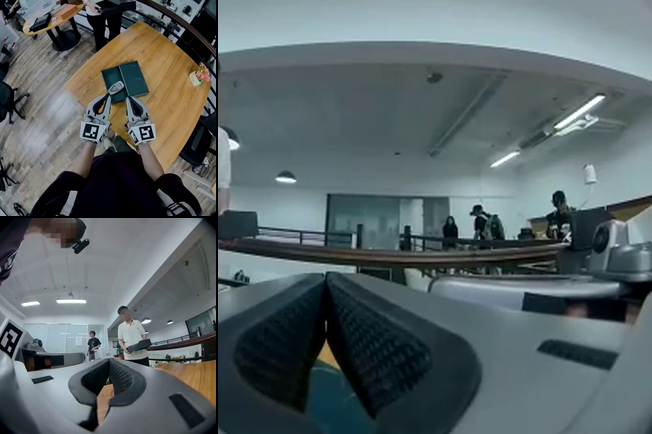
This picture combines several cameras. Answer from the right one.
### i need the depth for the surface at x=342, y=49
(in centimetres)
123.7 centimetres from the camera.

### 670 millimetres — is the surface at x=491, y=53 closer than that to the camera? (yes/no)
no

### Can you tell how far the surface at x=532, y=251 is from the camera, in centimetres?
That's 140.0 centimetres.

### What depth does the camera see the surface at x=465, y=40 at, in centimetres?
Its depth is about 144.2 centimetres.

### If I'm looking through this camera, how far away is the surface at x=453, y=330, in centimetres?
Roughly 10.3 centimetres from the viewpoint.

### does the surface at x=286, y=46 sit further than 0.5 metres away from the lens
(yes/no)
yes

